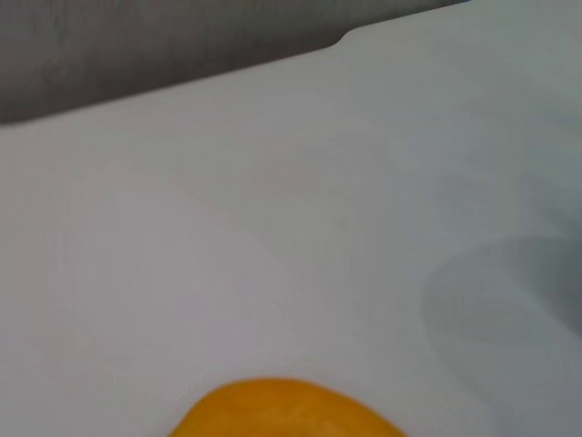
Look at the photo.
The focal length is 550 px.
From the lens, the surface at (225, 369) is about 0.276 m away.
Comparing the surface at (265, 354) with the surface at (212, 163), the object at greater depth is the surface at (212, 163).
Measured from the camera, the surface at (212, 47) is 0.522 m away.
Of the surface at (264, 189) and the surface at (90, 25), the more remote from the camera is the surface at (90, 25).
